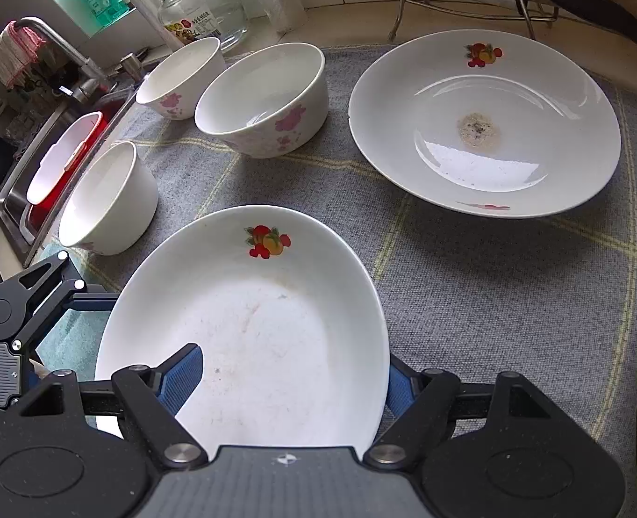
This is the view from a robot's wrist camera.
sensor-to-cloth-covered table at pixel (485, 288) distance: 16.7 cm
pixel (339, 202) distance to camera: 22.3 cm
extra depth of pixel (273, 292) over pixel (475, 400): 12.1 cm
